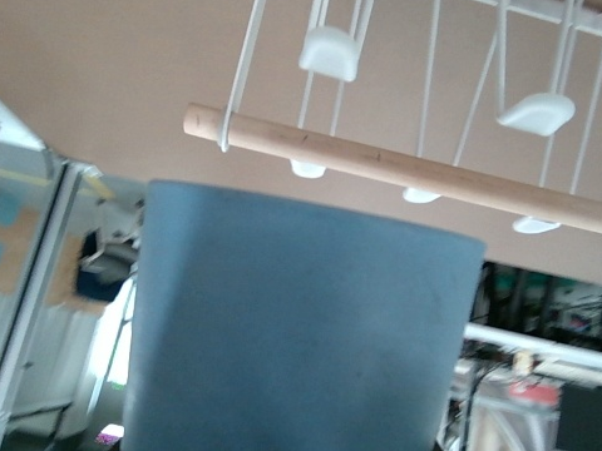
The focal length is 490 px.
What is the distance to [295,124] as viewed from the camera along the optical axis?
57.1cm

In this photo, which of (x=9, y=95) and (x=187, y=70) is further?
(x=9, y=95)

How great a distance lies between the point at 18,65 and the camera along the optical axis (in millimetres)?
585

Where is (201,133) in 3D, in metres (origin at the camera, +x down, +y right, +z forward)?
(-0.039, -0.042, 0.211)

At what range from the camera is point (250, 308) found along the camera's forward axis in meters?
0.09

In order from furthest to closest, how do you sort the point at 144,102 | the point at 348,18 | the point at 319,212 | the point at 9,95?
the point at 9,95
the point at 144,102
the point at 348,18
the point at 319,212

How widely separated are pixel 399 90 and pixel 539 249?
0.50m

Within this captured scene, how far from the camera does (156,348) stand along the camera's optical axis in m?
0.09

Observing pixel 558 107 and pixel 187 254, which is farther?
pixel 558 107

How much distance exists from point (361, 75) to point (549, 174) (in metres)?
0.26

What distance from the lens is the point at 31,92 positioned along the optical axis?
645 millimetres

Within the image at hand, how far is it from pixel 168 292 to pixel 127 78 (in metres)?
0.53

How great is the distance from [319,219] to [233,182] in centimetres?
74.3

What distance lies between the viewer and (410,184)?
21.3cm

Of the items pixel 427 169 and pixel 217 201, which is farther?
pixel 427 169

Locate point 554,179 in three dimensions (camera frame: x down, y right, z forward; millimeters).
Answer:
(-53, 295, 559)

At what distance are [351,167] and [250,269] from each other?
133 mm

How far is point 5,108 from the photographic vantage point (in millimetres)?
718

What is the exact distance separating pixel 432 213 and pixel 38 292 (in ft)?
2.23

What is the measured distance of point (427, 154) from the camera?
572 millimetres

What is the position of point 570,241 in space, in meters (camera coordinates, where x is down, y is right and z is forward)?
(0.024, 0.418, 0.741)

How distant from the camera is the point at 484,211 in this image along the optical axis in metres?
0.70

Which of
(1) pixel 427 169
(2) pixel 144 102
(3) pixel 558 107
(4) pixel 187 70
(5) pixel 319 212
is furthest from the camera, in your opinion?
(2) pixel 144 102
